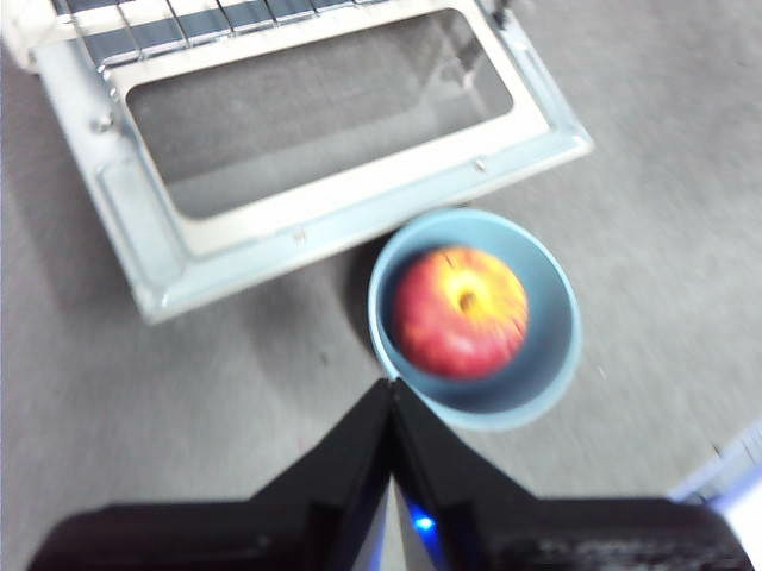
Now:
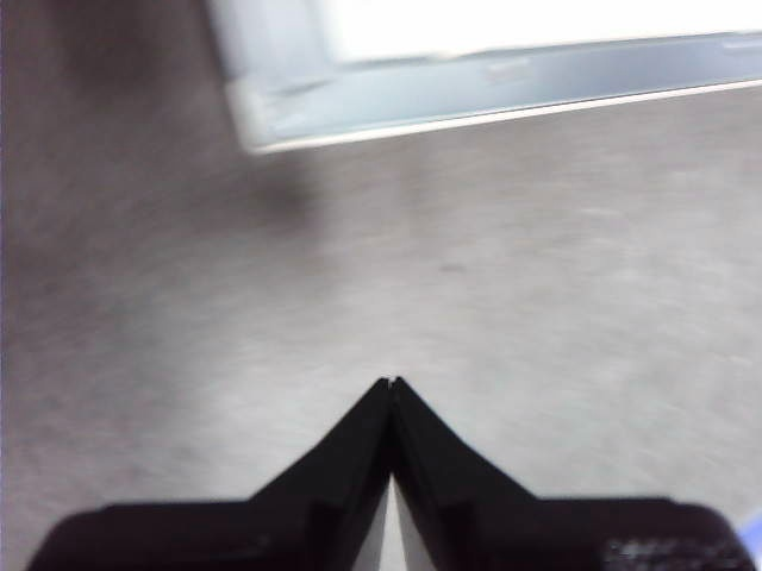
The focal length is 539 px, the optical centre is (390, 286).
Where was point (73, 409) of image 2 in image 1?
[83, 500]
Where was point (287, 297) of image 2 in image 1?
[208, 403]
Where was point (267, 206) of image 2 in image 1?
[185, 350]
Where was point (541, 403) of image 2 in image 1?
hidden
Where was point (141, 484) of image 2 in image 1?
hidden
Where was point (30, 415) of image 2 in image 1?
[59, 508]
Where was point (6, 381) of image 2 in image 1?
[43, 489]
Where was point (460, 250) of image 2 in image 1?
[326, 344]
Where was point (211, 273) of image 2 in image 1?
[156, 399]
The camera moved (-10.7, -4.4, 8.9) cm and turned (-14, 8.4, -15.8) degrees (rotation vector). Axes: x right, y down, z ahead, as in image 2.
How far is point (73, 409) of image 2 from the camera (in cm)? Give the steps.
In image 1: (83, 500)
Lens distortion: small
Corrected for the turn = (83, 500) rotated by (14, -8.4, 15.8) degrees = (-46, 269)
Disparity in y = 269 - 409 = -140 px
Pixels from centre = 269 - 286 = -17 px
Depth = (focal length · move down - pixels from centre · move ahead) / disparity = (539 · (-4.4) - (-17) · 8.9) / (-140) = (-2371.6 - (-151.3)) / (-140) = -2220.3 / (-140) = 15.9 cm
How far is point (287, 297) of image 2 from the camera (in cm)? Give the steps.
In image 1: (208, 403)
Lens distortion: small
Corrected for the turn = (208, 403) rotated by (14, -8.4, 15.8) degrees = (110, 206)
Disparity in x = 110 - 287 = -177 px
Pixels from centre = 110 - 390 = -280 px
Depth = (focal length · move right - pixels from centre · move ahead) / disparity = (539 · (-10.7) - (-280) · 8.9) / (-177) = (-5767.3 - (-2492)) / (-177) = -3275.3 / (-177) = 18.5 cm
